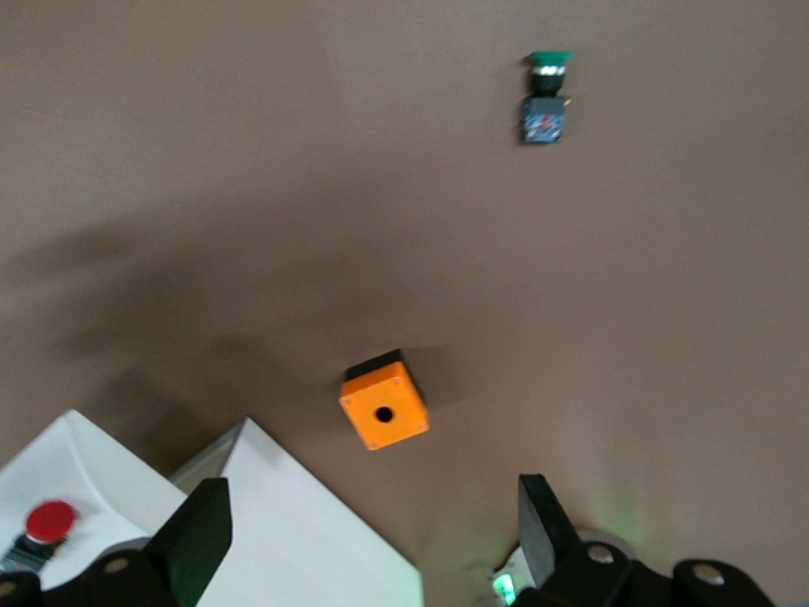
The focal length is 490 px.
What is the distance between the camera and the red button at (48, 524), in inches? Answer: 17.5 in.
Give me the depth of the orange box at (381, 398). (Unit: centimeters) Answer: 53.1 cm.
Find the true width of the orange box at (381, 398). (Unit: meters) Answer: 0.082 m.
